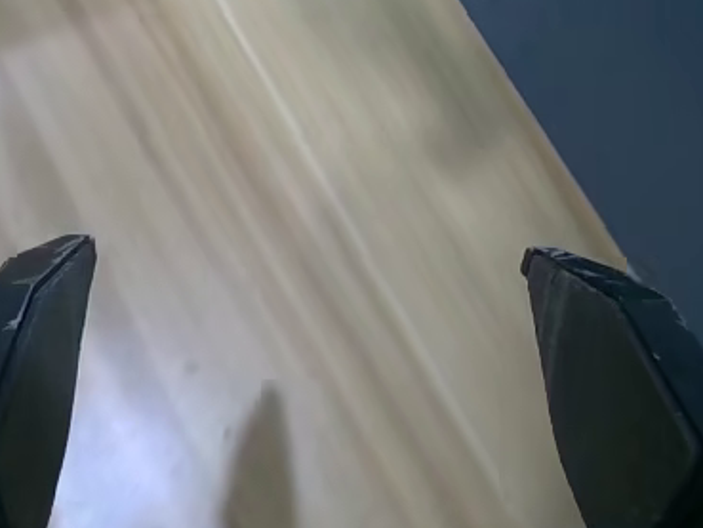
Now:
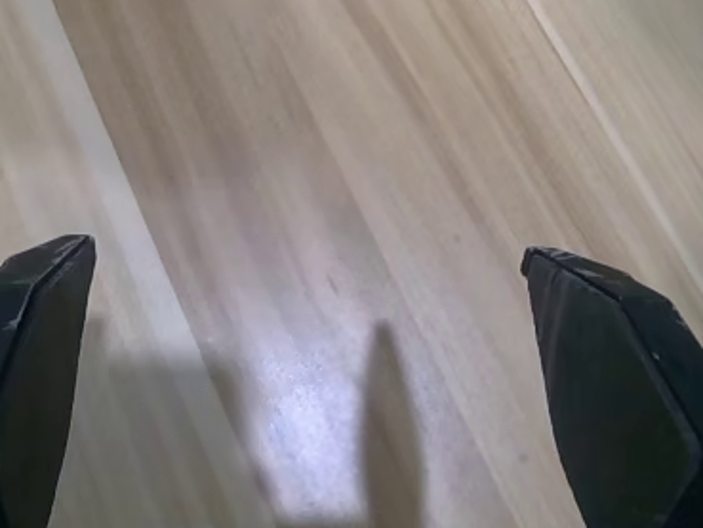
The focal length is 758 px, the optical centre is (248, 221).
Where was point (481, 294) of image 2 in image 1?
[162, 231]
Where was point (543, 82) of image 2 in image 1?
[222, 57]
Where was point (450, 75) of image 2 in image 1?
[140, 46]
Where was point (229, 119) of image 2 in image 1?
out of view
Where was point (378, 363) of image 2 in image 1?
hidden
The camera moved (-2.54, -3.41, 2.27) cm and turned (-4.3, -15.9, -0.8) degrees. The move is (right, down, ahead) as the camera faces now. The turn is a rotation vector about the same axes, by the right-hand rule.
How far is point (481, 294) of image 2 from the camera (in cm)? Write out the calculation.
Same point in image 1: (162, 231)
Lens distortion: small
Without the rotation = (162, 231) rotated by (4.3, 15.9, 0.8) degrees = (374, 174)
Parallax in y = 174 - 294 = -120 px
Pixels from centre = 174 - 221 = -47 px
Depth = (focal length * move down - pixels from centre * move ahead) / parallax = (758 * (-3.41) - (-47) * 2.27) / (-120) = (-2584.78 - (-106.69)) / (-120) = -2478.09 / (-120) = 20.7 cm
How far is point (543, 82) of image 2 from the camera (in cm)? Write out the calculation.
Same point in image 1: (222, 57)
Lens distortion: small
Without the rotation = (222, 57) rotated by (4.3, 15.9, 0.8) degrees = (441, -9)
Parallax in x = 441 - 543 = -102 px
Pixels from centre = 441 - 248 = 193 px
Depth = (focal length * move right - pixels from centre * move ahead) / parallax = (758 * (-2.54) - 193 * 2.27) / (-102) = (-1925.32 - 438.11) / (-102) = -2363.43 / (-102) = 23.2 cm
